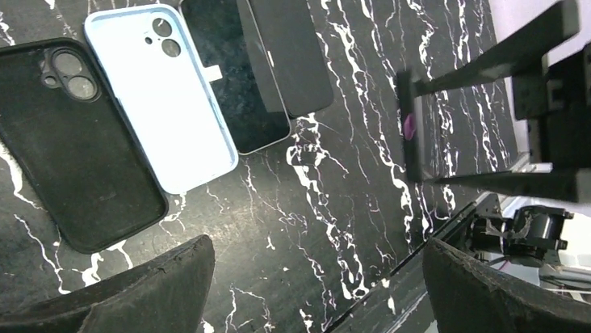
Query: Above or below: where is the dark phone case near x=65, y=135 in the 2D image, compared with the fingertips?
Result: above
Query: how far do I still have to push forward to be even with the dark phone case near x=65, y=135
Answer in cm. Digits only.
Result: 11.6
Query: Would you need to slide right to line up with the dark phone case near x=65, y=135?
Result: nope
